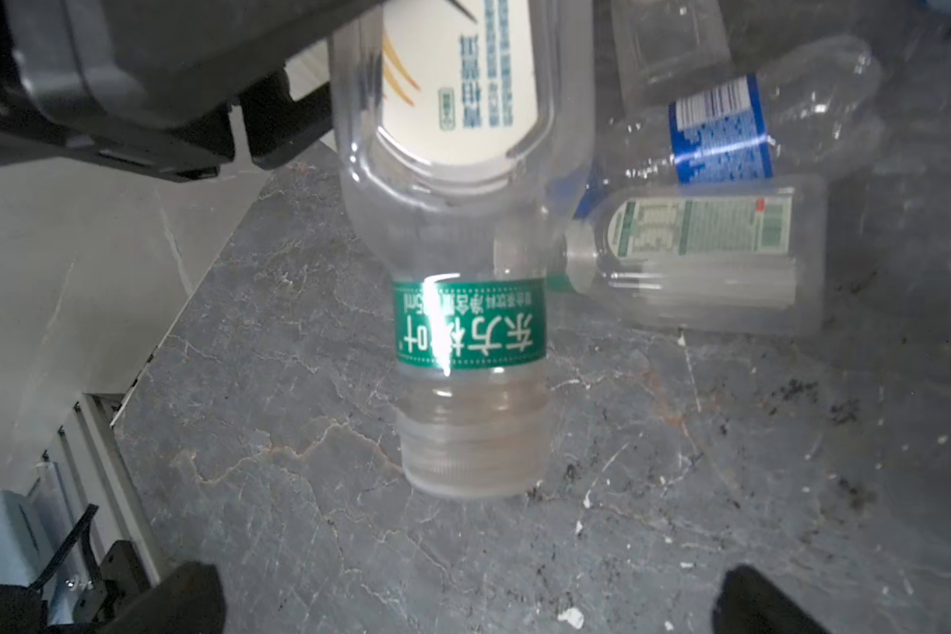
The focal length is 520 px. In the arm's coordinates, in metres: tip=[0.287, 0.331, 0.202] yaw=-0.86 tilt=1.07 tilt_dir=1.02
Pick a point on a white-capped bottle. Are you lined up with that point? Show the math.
White-capped bottle: pixel (664, 1)
Where the gripper would land if it went straight down: (671, 597)
Offset right in the image ≈ 0.064 m
Offset up in the image ≈ 0.279 m
Image right, in the arm's axes = (cos(yaw), sin(yaw)) = (cos(-0.86), sin(-0.86)) = (0.652, -0.758)
Image up, in the arm's axes = (-sin(yaw), cos(yaw)) = (0.758, 0.652)
Move = offset right × image right + offset up × image up = 0.064 × (0.652, -0.758) + 0.279 × (0.758, 0.652) = (0.253, 0.133) m
Goal = tip + move = (0.287, 0.331) + (0.253, 0.133) = (0.540, 0.464) m
Distance to move = √(0.253² + 0.133²) = 0.286 m
Lined up (within 0.02 m)? 0.286 ≥ 0.02, so no
